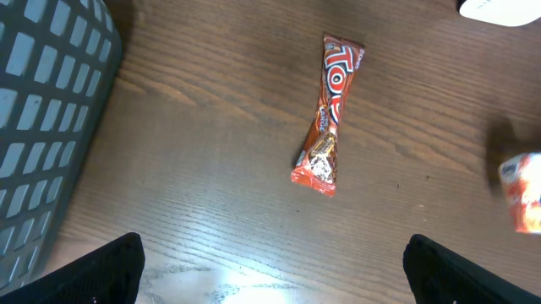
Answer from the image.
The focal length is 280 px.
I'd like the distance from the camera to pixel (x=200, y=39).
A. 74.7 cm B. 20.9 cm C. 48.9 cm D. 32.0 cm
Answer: D.
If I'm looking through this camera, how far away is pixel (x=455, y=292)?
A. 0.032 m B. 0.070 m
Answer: B.
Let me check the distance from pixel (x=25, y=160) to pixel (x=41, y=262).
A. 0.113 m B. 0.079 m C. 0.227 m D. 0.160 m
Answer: D.
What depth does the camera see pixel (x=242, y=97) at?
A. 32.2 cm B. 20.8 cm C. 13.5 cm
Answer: A.
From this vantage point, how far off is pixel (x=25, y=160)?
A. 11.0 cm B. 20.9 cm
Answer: B.
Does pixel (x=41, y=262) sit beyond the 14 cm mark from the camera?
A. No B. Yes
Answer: B.
